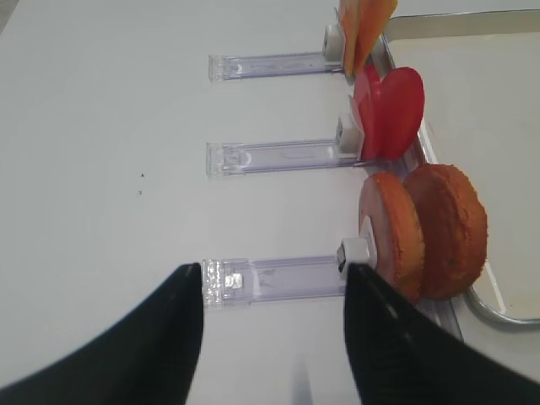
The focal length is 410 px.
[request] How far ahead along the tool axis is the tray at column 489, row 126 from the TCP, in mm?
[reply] 305 mm
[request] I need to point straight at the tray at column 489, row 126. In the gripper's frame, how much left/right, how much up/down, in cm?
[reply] right by 22.2 cm; down by 3.0 cm
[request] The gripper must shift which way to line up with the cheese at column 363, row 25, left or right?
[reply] right
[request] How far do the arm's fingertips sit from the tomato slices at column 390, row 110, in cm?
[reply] 26.0 cm
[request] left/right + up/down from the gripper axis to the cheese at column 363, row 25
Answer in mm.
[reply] right by 96 mm; up by 65 mm
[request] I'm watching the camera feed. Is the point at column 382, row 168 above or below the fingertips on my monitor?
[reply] above
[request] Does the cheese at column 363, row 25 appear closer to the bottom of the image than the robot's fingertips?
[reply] no
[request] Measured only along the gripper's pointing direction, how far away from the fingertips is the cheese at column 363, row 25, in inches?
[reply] 13.6 in
